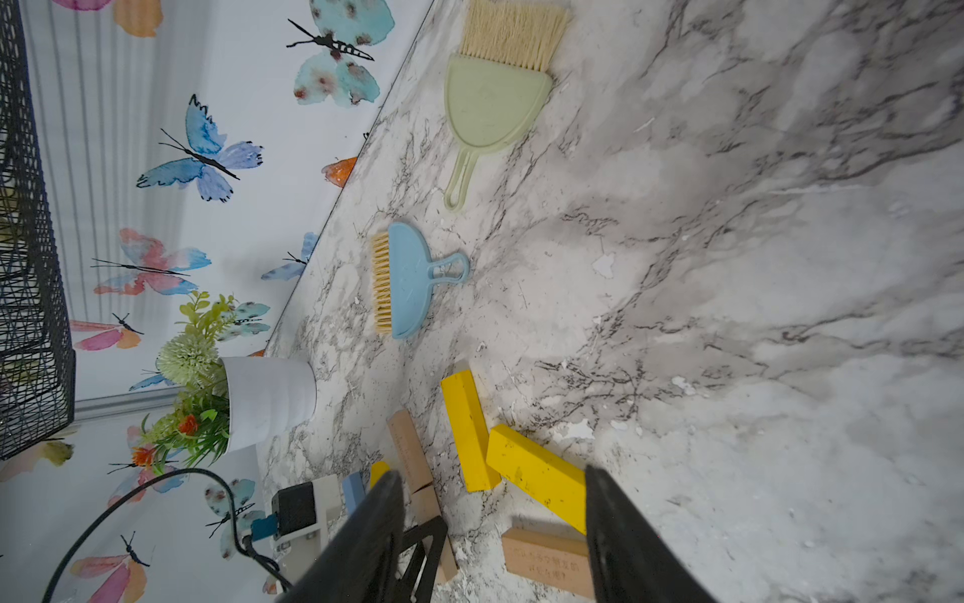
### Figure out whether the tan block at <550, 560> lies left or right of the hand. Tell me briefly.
Right.

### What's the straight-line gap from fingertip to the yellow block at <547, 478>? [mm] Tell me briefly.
I'd put it at 163 mm.

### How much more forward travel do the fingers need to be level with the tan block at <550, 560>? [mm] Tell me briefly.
The tan block at <550, 560> is 74 mm ahead.

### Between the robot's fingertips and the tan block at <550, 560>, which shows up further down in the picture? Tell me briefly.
In the picture, the tan block at <550, 560> appears further down.

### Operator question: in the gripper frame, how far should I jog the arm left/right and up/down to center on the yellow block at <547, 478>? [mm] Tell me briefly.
Move 43 mm to the right and 123 mm down.

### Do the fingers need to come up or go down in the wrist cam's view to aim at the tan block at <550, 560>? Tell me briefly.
The answer is down.

